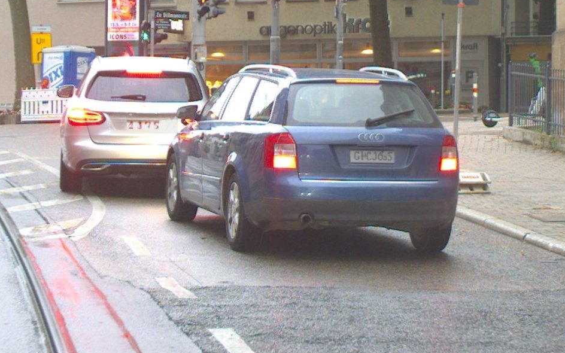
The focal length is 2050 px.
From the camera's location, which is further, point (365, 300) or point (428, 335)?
point (365, 300)

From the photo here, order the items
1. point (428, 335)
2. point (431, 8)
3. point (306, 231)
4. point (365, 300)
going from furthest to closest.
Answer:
point (431, 8), point (306, 231), point (365, 300), point (428, 335)

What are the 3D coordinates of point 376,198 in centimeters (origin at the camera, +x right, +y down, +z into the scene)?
(70, 16, 1529)

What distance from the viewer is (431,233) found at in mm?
16220

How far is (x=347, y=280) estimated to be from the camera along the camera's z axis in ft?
47.5

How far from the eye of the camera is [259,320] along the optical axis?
38.6 ft

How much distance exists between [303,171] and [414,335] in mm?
3883

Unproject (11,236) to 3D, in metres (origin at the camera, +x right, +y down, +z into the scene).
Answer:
(-2.21, 0.49, 16.67)

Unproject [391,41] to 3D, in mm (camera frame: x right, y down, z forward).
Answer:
(3206, -3935, 60144)

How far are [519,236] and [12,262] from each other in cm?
543

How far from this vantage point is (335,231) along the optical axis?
1617cm

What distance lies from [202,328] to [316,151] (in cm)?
397

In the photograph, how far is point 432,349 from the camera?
1097 cm

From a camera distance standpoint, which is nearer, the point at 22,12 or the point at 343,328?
the point at 343,328

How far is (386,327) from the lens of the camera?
1166 cm

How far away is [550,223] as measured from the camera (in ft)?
61.4

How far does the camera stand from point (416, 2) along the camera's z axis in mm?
67762

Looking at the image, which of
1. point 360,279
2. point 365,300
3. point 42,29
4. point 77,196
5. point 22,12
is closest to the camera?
point 365,300

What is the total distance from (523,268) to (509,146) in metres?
14.4

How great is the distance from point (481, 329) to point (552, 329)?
1.36ft

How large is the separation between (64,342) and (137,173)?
10.8 metres

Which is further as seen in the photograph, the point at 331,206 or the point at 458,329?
the point at 331,206

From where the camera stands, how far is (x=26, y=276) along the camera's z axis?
14047 millimetres
